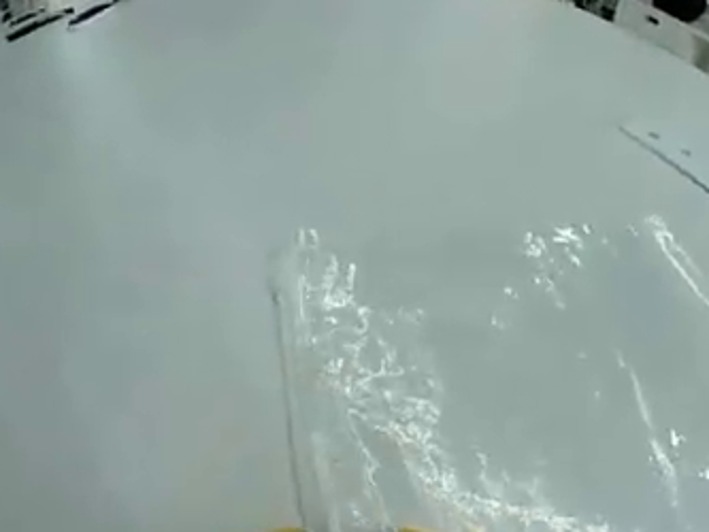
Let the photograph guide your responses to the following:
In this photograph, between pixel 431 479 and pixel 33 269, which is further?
pixel 33 269

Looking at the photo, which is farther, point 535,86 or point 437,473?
point 535,86

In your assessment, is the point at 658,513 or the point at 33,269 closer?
the point at 658,513

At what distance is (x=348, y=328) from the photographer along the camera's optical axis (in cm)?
16.9

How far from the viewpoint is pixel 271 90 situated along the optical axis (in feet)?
1.054

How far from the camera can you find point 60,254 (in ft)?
0.626

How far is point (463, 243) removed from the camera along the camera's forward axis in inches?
8.10

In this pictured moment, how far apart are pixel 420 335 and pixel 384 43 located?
35.5cm

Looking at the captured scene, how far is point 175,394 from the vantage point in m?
0.144

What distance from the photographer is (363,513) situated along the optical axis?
11.9cm

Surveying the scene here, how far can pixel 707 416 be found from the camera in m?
0.144

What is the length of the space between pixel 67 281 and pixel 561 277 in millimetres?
230

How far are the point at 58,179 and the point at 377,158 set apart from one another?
201mm

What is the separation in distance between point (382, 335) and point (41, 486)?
5.45 inches

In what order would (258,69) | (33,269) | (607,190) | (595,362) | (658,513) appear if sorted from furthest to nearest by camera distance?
(258,69) > (607,190) > (33,269) > (595,362) > (658,513)

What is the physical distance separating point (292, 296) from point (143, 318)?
0.062 m

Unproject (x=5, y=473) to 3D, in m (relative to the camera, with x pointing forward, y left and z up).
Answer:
(0.113, 0.127, -0.071)

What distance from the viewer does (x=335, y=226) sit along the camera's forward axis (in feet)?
0.688

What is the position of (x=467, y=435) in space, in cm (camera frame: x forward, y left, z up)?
(13.9, -3.8, -5.6)

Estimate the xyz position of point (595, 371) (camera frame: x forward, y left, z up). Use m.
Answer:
(0.159, -0.098, -0.040)

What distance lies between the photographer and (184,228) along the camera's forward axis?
0.205 meters

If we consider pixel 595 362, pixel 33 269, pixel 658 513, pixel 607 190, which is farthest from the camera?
pixel 607 190

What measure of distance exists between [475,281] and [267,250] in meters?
0.092
